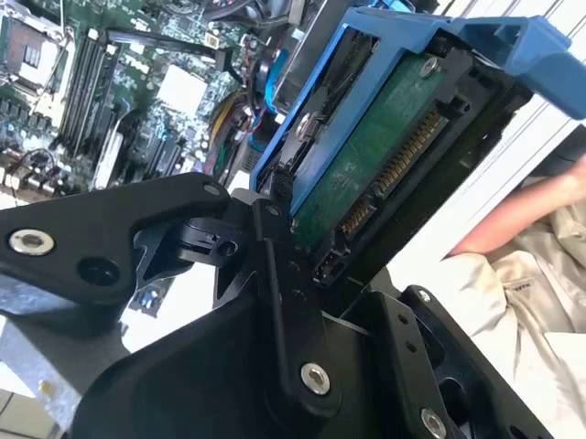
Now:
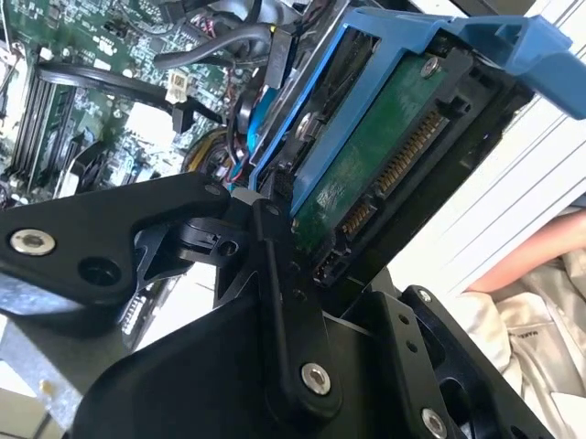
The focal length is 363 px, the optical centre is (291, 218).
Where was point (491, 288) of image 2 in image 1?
[485, 249]
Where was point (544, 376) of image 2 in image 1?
[537, 320]
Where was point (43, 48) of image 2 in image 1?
[91, 29]
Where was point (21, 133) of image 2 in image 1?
[68, 106]
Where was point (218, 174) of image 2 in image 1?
[236, 138]
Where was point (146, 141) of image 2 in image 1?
[175, 109]
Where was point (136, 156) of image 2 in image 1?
[166, 124]
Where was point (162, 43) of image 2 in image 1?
[189, 22]
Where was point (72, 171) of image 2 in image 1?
[117, 131]
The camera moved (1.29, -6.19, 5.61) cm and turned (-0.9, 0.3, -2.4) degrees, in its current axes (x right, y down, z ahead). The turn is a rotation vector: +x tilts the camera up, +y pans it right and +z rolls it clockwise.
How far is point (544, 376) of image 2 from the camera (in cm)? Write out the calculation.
Same point in image 1: (537, 320)
Lens distortion: small
Without the rotation = (537, 320) rotated by (0.9, -0.3, 2.4) degrees = (529, 324)
Shift in y = 324 − 376 = -52 px
Pixels from centre = 324 − 218 = 106 px
Depth = (focal length × move down − pixels from centre × move ahead) / shift = (363 × (-6.19) − 106 × 5.61) / (-52) = (-2246.97 − 594.66) / (-52) = -2841.63 / (-52) = 54.6 cm
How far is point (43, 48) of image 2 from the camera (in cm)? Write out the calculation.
Same point in image 1: (91, 29)
Lens distortion: small
Without the rotation = (91, 29) rotated by (0.9, -0.3, 2.4) degrees = (95, 13)
Shift in x = 95 − 43 = 52 px
Pixels from centre = 95 − 291 = -196 px
Depth = (focal length × move right − pixels from centre × move ahead) / shift = (363 × 1.29 − (-196) × 5.61) / 52 = (468.27 − (-1099.56)) / 52 = 1567.83 / 52 = 30.2 cm
